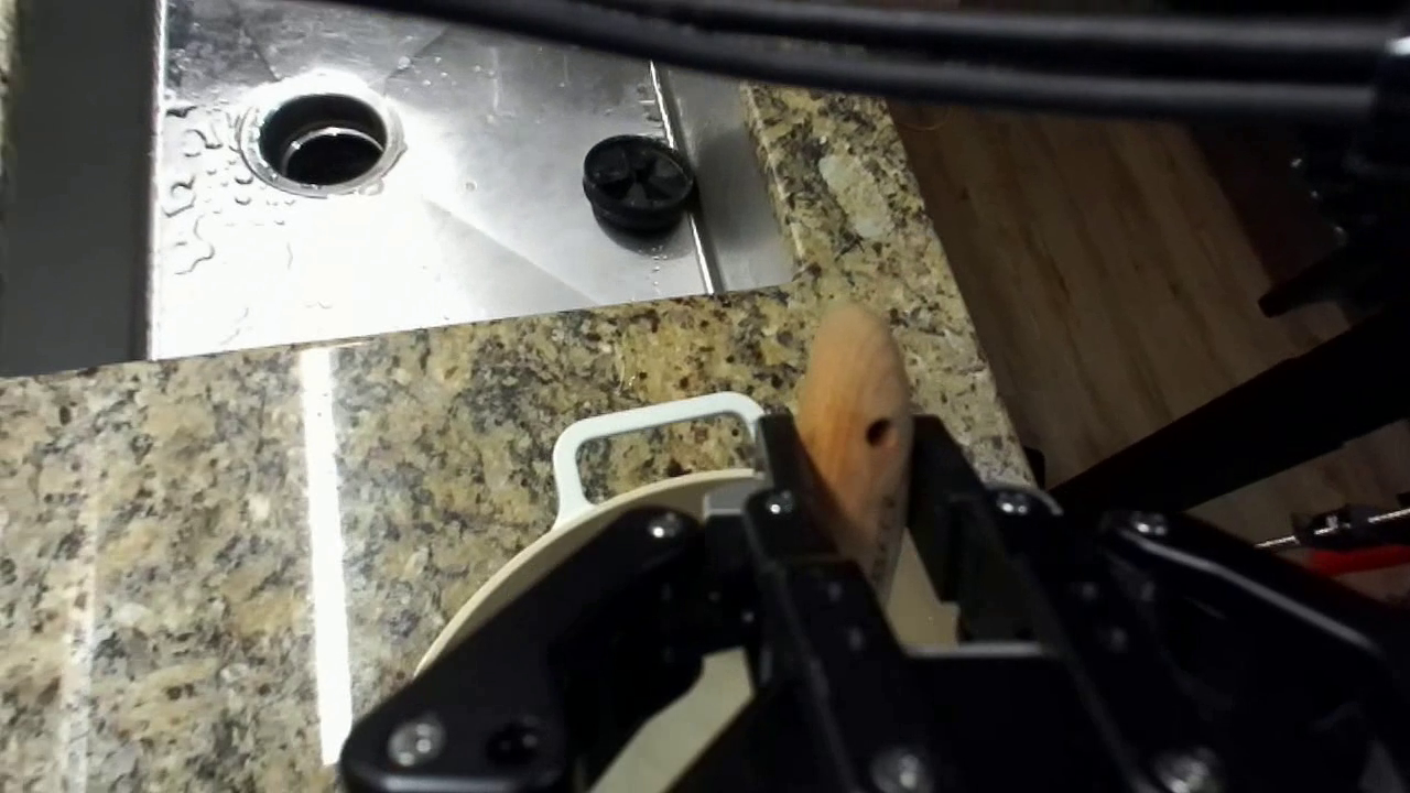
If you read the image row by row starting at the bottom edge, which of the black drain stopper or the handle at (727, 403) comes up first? the handle
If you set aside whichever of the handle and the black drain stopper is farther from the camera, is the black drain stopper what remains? no
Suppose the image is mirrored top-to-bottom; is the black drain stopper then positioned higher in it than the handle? no
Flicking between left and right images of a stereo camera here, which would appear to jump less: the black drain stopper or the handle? the black drain stopper
